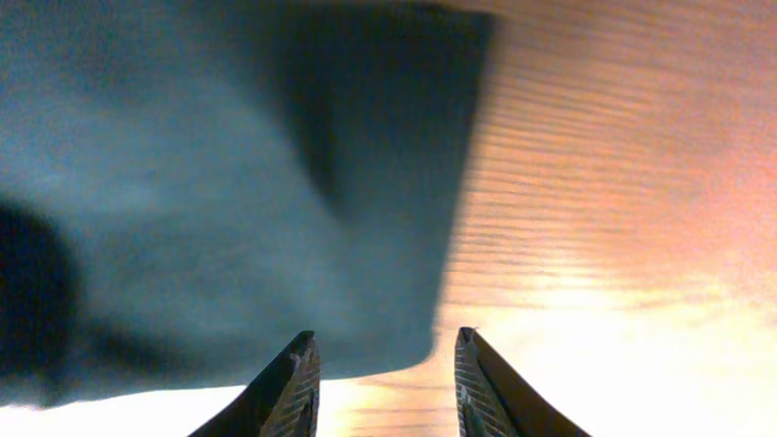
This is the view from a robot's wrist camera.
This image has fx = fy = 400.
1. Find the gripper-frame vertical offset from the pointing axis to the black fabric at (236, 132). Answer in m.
up: 0.041
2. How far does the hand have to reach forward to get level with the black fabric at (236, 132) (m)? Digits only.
0.064
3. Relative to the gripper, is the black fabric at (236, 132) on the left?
Yes.
